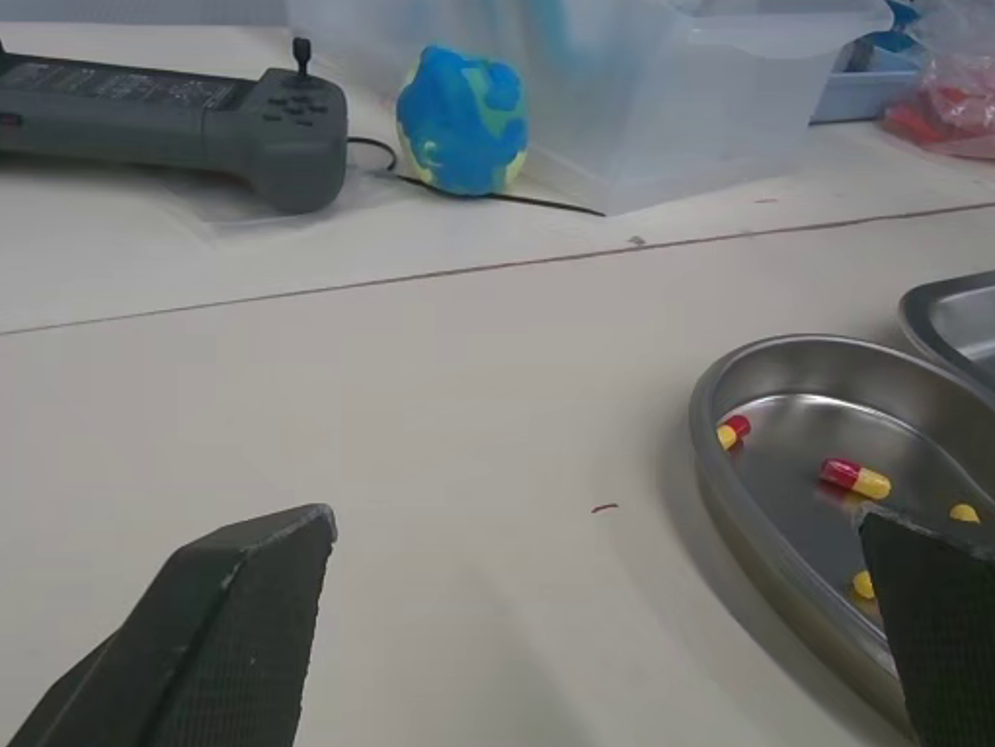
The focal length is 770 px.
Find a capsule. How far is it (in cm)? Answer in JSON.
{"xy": [837, 472], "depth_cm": 23.2}
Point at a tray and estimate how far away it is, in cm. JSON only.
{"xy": [822, 398], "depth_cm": 26.2}
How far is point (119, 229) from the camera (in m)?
0.303
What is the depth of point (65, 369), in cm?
22.9
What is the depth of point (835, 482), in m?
0.233
